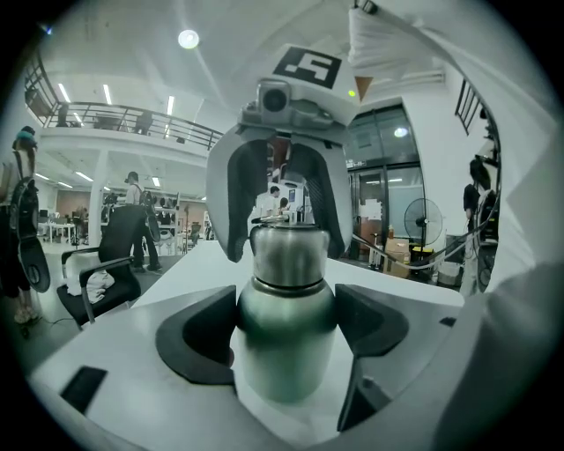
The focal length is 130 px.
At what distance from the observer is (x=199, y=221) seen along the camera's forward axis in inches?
146.34

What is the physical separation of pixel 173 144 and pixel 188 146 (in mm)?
382

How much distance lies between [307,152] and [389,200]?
3.892 metres

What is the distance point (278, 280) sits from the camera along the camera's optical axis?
72mm

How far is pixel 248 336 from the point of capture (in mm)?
68

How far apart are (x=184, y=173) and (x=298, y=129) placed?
170.52 inches

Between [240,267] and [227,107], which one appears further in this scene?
[227,107]

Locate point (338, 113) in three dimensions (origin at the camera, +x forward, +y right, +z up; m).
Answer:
(0.091, 0.047, 0.097)

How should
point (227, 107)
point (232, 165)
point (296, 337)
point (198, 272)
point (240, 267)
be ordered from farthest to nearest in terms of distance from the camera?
point (227, 107) > point (240, 267) > point (198, 272) > point (232, 165) > point (296, 337)

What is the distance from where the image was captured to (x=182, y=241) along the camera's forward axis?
3.286m

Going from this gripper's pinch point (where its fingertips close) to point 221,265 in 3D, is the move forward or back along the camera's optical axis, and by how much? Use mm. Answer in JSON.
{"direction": "forward", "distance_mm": 318}

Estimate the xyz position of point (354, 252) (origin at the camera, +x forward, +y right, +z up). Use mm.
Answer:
(3365, 1908, -785)

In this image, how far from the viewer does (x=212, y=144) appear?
3.278 meters

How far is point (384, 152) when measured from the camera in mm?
2796

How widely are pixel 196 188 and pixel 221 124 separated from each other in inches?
84.17

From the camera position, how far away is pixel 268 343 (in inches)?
2.45

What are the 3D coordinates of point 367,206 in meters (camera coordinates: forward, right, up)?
(3.250, 2.212, 0.470)

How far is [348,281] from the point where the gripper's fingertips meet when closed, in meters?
0.289

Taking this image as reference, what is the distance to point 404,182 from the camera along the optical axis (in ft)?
8.577

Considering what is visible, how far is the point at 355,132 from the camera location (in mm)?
3318

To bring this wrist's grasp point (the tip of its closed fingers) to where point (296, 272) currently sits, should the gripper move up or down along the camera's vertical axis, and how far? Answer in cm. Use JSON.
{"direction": "up", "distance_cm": 2.6}

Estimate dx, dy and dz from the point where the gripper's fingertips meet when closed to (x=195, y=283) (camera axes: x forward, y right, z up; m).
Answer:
(0.163, -0.228, -0.092)

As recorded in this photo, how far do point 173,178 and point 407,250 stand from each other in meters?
6.025

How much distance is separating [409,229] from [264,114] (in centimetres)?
392.8

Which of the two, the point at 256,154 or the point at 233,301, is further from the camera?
the point at 256,154

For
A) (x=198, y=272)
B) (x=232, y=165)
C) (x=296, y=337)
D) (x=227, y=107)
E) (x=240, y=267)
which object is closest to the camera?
(x=296, y=337)
